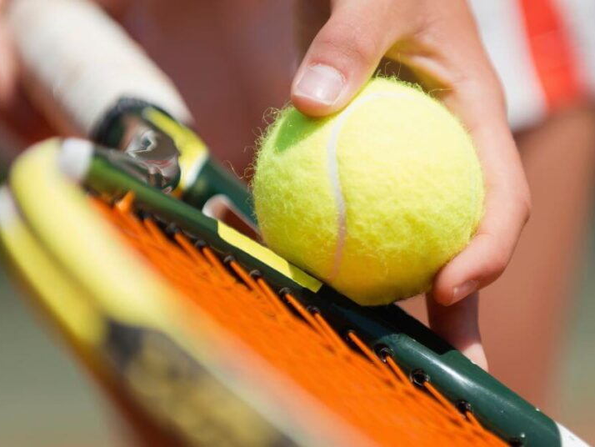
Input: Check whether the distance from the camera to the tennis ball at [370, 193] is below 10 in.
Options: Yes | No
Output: No
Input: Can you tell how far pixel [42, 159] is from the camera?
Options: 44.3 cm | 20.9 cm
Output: 44.3 cm
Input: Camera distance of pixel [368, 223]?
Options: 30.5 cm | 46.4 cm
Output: 46.4 cm
